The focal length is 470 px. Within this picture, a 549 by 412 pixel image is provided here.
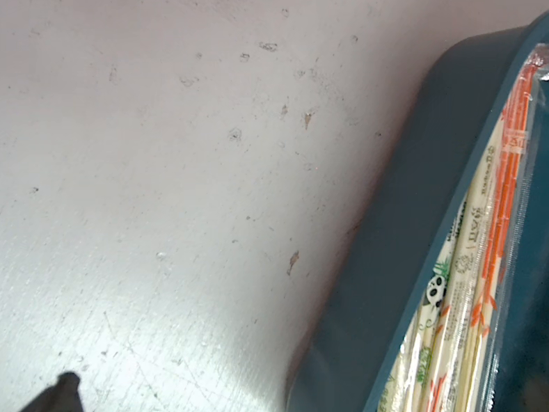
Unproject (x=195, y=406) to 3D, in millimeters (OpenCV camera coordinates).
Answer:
(-34, 81, 217)

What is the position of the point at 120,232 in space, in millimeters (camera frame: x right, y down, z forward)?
(-59, 8, 185)

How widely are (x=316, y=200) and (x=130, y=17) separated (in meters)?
0.11

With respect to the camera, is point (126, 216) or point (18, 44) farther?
point (126, 216)

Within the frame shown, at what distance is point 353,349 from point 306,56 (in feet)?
0.38

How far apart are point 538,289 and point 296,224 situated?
0.560 ft

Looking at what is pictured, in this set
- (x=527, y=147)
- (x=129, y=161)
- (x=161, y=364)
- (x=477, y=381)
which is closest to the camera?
(x=129, y=161)

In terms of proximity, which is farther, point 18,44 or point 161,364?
point 161,364

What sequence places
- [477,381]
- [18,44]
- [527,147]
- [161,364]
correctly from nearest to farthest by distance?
1. [18,44]
2. [161,364]
3. [527,147]
4. [477,381]

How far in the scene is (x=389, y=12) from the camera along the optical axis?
0.673ft

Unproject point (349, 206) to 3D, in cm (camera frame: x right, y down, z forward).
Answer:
(3.6, -0.1, 22.2)

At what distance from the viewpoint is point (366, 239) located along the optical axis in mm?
218

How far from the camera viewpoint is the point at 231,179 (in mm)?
197

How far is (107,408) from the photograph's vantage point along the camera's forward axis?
20.1cm

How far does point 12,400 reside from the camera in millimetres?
187

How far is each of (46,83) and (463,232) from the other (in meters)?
0.21

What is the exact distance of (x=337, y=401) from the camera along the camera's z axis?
0.19m

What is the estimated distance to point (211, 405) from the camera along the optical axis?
220 millimetres

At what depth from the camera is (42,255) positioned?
17.7cm

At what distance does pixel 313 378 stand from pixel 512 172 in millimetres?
152

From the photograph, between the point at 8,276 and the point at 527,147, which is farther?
the point at 527,147

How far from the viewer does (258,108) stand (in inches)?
7.61

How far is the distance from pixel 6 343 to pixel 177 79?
0.11 metres
